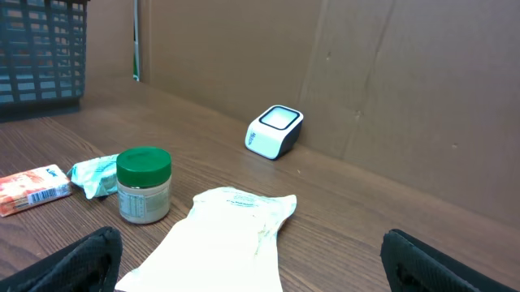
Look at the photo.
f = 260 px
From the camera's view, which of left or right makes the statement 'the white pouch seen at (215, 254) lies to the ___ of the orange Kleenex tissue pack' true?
right
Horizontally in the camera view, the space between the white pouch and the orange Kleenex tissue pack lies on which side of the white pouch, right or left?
left
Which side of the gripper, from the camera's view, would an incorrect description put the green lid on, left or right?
right
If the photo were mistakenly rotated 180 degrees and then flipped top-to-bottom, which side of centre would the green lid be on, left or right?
right
